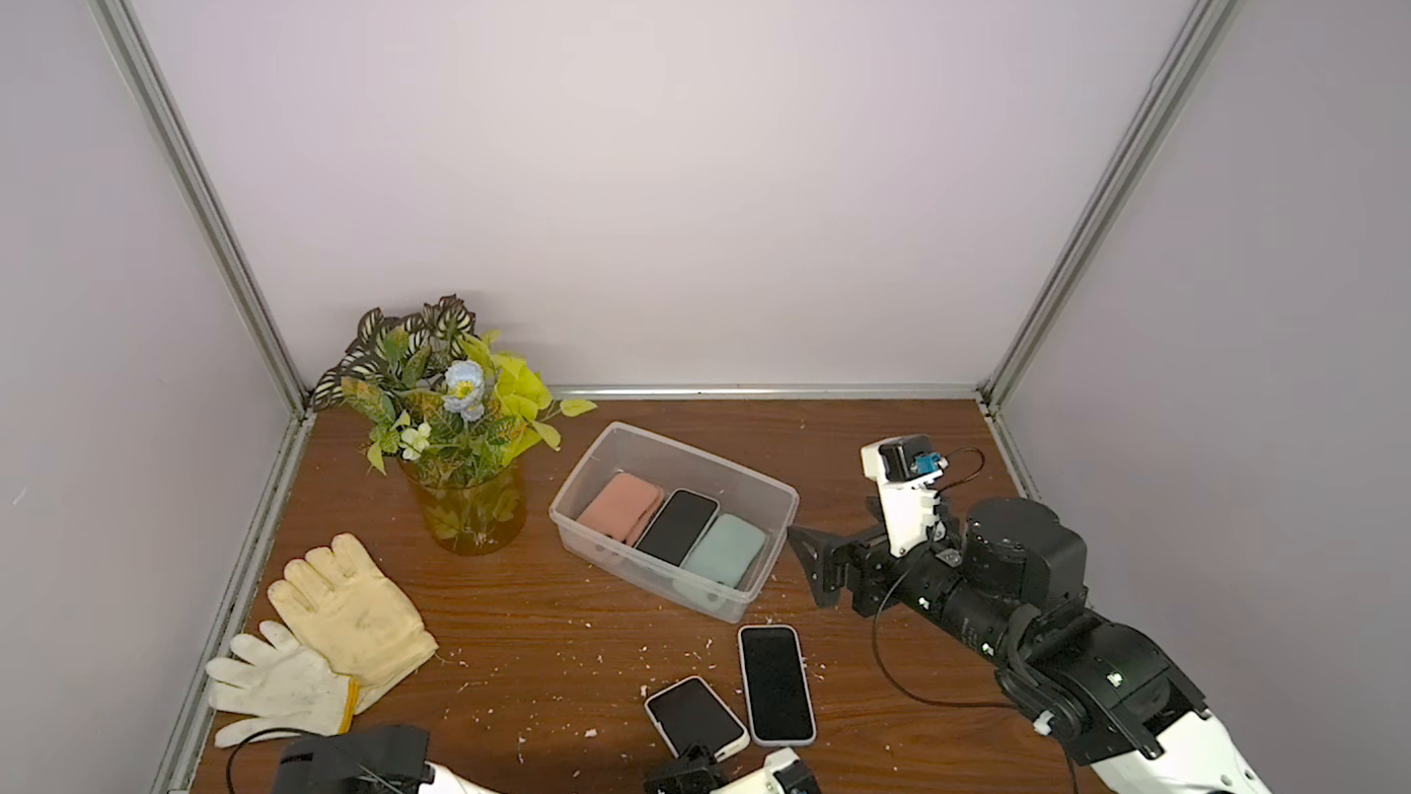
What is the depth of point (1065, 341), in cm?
110.6
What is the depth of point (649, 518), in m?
1.06
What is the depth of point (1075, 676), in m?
0.46
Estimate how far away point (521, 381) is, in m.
0.93
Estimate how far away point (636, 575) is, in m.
1.01
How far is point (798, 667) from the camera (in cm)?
91.6
